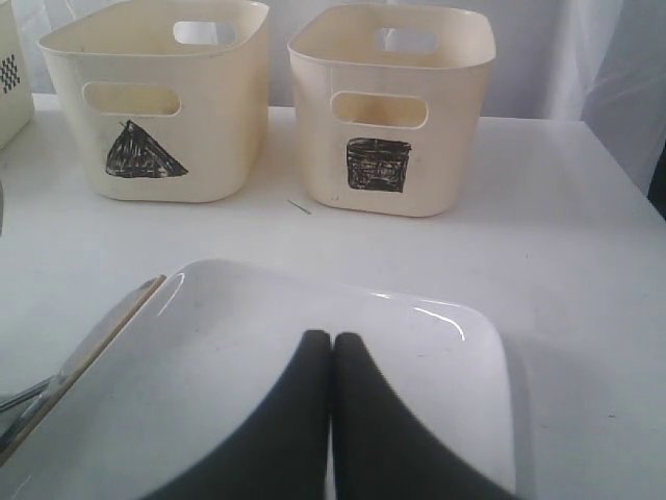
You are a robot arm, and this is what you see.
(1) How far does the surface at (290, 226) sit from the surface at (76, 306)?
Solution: ~20.3 cm
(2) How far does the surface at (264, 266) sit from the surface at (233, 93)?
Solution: ~16.7 cm
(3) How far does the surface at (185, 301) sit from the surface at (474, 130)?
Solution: ~29.8 cm
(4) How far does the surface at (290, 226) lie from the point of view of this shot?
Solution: ~51.6 cm
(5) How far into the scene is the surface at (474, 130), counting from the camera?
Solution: ~47.8 cm
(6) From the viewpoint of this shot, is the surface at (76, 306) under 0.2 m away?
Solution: No
